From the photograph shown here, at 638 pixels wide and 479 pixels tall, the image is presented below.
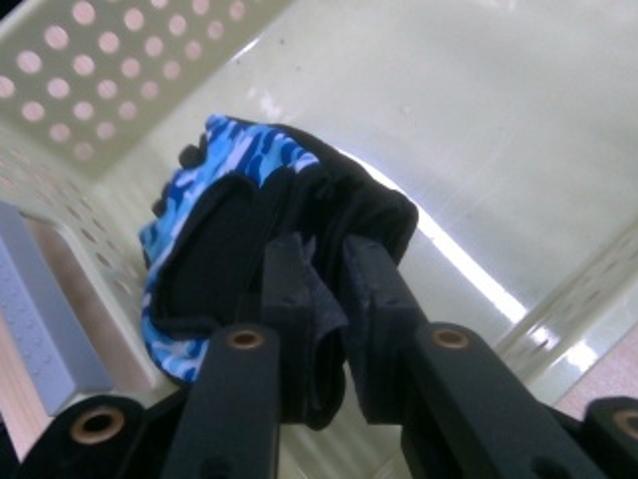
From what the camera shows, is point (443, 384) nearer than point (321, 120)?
Yes

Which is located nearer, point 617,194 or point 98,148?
point 617,194

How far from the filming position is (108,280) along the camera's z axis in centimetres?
15.3

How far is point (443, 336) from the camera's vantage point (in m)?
0.068

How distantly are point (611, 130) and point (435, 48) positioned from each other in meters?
0.080

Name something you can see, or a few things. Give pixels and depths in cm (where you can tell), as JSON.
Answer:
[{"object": "blue camouflage glove", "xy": [258, 214]}, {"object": "grey handle", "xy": [22, 300], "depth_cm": 10.9}]

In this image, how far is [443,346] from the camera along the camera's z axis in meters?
0.066

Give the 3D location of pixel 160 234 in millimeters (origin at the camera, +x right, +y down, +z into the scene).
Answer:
(-60, -2, 159)

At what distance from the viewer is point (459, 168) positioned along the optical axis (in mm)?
185

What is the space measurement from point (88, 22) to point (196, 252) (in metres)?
0.123

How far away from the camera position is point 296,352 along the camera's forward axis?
7.1 centimetres

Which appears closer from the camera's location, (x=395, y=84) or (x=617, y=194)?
(x=617, y=194)

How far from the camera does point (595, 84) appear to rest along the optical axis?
18.4 cm

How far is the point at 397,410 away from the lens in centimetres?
7.3

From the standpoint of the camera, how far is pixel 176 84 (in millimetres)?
220

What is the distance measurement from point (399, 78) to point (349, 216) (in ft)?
0.408

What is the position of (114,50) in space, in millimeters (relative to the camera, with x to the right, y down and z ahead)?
(-92, -85, 187)
